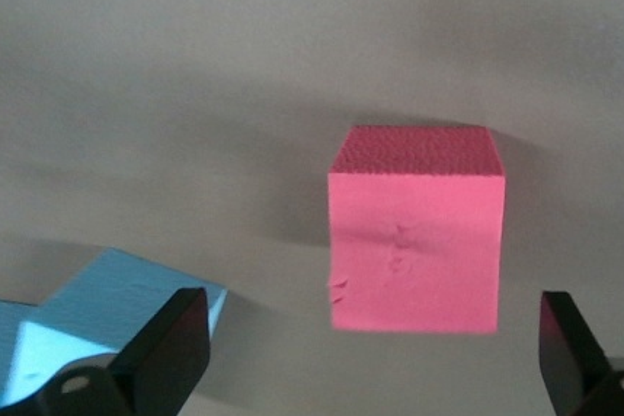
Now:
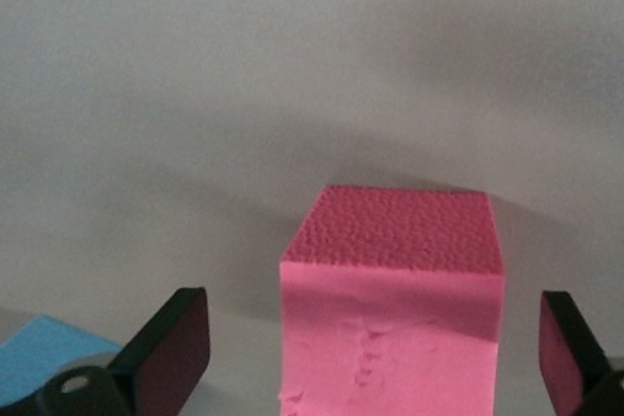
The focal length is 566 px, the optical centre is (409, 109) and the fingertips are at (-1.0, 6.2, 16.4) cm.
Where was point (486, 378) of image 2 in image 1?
[492, 262]
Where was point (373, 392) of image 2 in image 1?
[403, 276]
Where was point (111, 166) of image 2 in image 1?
[168, 117]
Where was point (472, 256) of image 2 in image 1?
[478, 166]
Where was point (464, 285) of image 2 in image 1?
[474, 187]
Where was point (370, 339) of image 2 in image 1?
[399, 233]
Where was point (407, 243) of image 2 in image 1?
[426, 159]
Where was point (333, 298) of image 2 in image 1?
[370, 201]
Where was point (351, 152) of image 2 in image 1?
[372, 101]
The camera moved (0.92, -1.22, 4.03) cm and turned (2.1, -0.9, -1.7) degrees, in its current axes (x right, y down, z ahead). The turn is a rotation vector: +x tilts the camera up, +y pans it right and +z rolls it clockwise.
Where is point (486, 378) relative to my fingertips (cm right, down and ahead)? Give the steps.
Match in image 1: (492, 262)
Lens distortion: small
Without the rotation = (492, 262) rotated by (-2.1, 0.9, 1.7) degrees = (497, 287)
Shift in y = 287 - 378 = -91 px
Pixels from centre = 287 - 109 = 178 px
Depth = (focal length × move down - pixels from centre × move ahead) / shift = (566 × (-1.22) - 178 × 4.03) / (-91) = (-690.52 - 717.34) / (-91) = -1407.86 / (-91) = 15.5 cm
Right of the camera = (x - centre x) × depth / focal length = (486 - 409) × 15.5 / 566 = 2.1 cm
Down from the camera = (y - centre y) × depth / focal length = (378 - 109) × 15.5 / 566 = 7.4 cm
From the fingertips = (right, down, depth) - fingertips = (2.1, 7.4, 15.5) - (-1.0, 6.2, 16.4) = (3.1, 1.2, -0.9) cm
Between the fingers? maybe
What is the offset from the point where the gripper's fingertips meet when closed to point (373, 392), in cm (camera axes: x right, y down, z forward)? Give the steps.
Match in image 1: (403, 276)
Lens distortion: small
Without the rotation = (403, 276) rotated by (-2.1, 0.9, 1.7) degrees = (407, 299)
Shift in y = 299 - 392 = -93 px
Pixels from centre = 299 - 109 = 190 px
Depth = (focal length × move down - pixels from centre × move ahead) / shift = (566 × (-1.22) - 190 × 4.03) / (-93) = (-690.52 - 765.7) / (-93) = -1456.22 / (-93) = 15.7 cm
Right of the camera = (x - centre x) × depth / focal length = (373 - 409) × 15.7 / 566 = -1.0 cm
Down from the camera = (y - centre y) × depth / focal length = (392 - 109) × 15.7 / 566 = 7.8 cm
From the fingertips = (right, down, depth) - fingertips = (-1.0, 7.8, 15.7) - (-1.0, 6.2, 16.4) = (0.0, 1.6, -0.7) cm
Between the fingers? maybe
